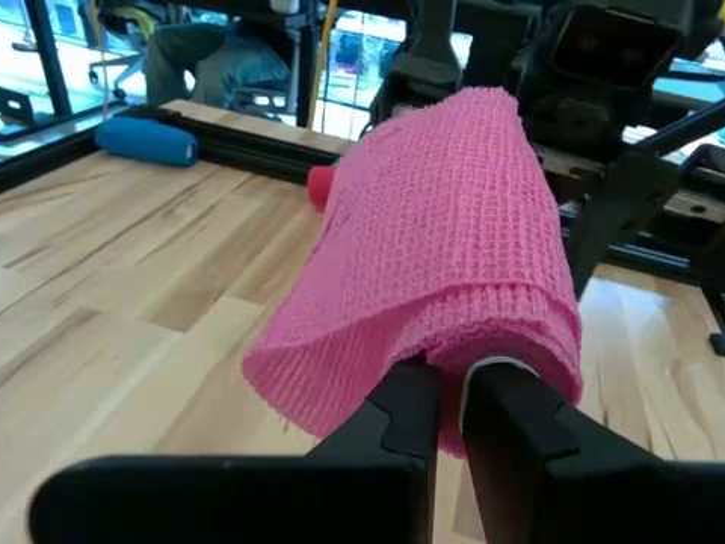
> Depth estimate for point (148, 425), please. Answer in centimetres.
32.1
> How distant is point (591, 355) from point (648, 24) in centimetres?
31.0
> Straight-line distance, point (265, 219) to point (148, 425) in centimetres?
28.0
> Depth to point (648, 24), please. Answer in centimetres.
18.3
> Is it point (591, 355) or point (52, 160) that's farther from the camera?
point (52, 160)
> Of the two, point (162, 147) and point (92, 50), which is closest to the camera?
point (162, 147)
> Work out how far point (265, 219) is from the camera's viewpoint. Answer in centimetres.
55.1
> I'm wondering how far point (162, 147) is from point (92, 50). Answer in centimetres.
343.2
